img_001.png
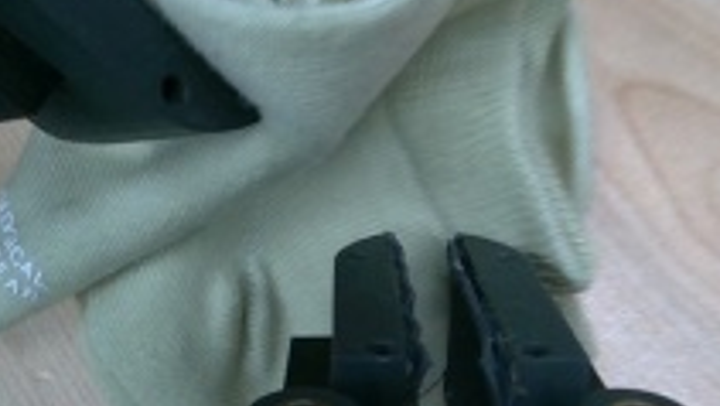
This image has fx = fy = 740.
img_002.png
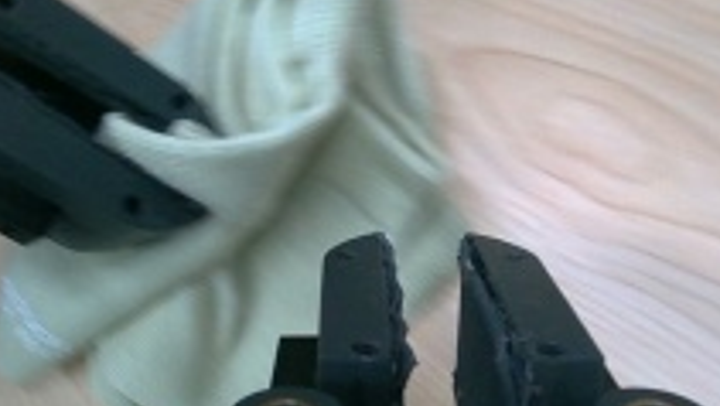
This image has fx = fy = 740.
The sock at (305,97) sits 0.120m from the camera.
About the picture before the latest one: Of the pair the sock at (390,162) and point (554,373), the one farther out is the sock at (390,162).
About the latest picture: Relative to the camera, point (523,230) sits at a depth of 0.129m.
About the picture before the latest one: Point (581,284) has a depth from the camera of 0.095m.
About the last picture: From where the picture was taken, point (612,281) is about 0.121m away.
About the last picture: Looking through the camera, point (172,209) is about 0.113m away.
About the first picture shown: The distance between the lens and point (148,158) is 0.096m.
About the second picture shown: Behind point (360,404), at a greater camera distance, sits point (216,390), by 0.066m.
